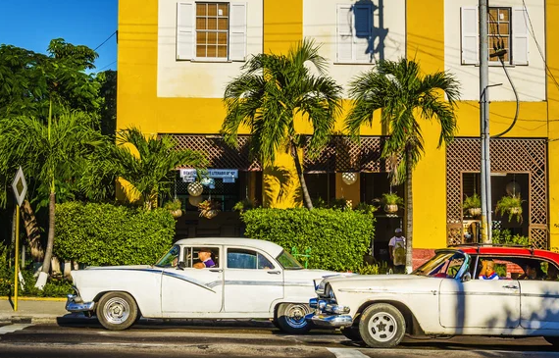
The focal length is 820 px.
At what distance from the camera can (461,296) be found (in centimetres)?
1187

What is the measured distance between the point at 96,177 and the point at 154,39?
4505 mm

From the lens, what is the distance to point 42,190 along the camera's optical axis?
19.3 meters

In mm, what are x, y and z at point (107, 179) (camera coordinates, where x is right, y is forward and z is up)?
(-4133, 19731, -24)

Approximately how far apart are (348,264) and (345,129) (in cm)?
379

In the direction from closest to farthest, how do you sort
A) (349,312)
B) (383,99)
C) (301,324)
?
(349,312)
(301,324)
(383,99)

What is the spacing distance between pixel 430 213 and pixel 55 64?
35.5 ft

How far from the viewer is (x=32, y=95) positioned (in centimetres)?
2104

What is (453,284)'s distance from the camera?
1192 cm

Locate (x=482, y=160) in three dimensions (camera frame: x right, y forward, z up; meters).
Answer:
(4.33, 17.60, 0.40)

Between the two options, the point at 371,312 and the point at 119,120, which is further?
the point at 119,120

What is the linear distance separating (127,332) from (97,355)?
2905 mm

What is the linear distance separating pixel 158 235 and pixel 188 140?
342 centimetres

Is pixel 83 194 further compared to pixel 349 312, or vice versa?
pixel 83 194

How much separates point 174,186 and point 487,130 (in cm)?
801

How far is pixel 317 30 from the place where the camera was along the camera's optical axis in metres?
21.8

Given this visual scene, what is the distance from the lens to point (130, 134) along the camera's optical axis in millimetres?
19761

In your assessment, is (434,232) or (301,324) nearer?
(301,324)

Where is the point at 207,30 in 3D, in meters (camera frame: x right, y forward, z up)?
(-1.92, 21.85, 3.94)

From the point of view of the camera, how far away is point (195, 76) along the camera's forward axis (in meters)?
21.7

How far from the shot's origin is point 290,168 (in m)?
21.6

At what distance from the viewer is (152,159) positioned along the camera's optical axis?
19.5m

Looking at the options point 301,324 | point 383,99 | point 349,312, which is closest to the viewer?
point 349,312
